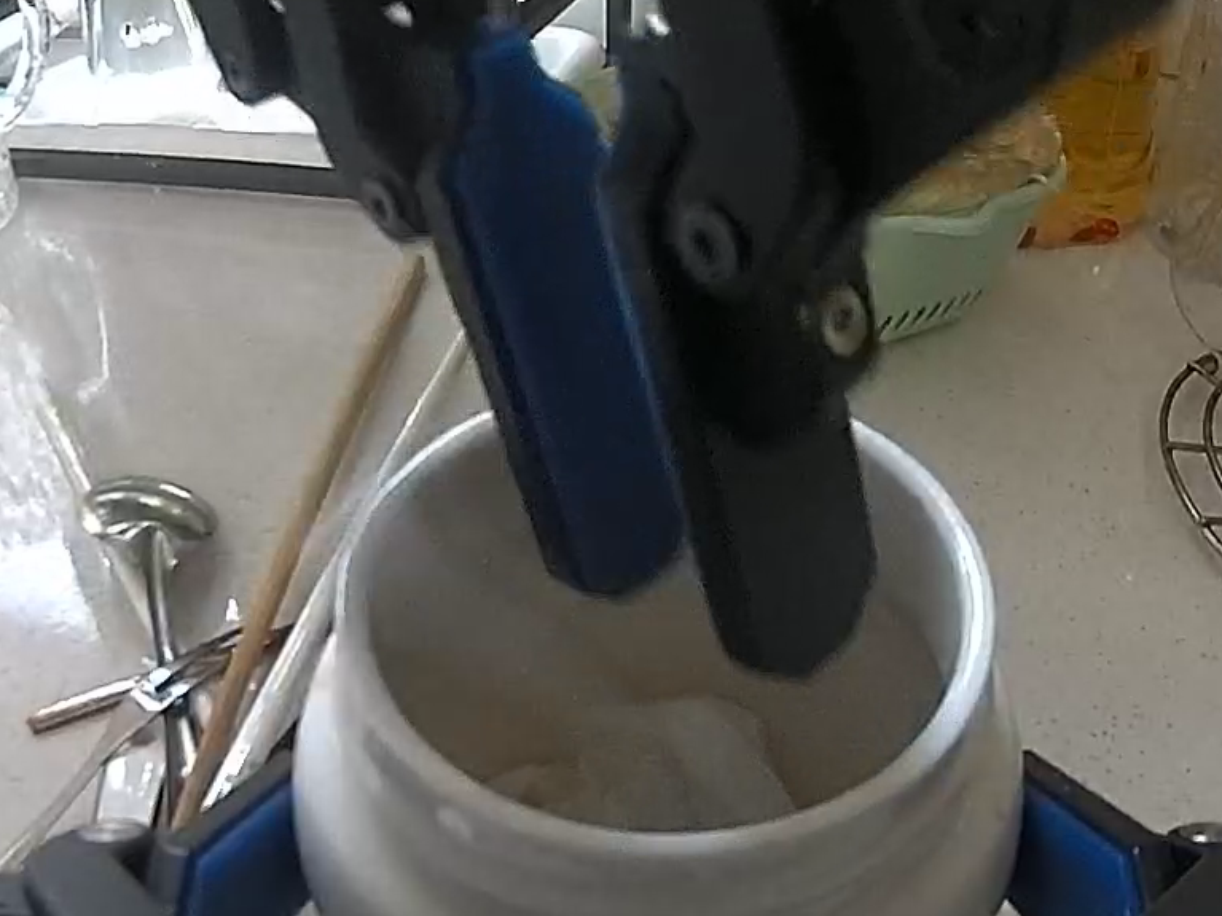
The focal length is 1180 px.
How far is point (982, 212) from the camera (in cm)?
33.0
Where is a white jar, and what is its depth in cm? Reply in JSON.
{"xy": [634, 908], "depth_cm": 8.5}
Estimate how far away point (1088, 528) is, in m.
0.315
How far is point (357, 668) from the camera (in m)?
0.095
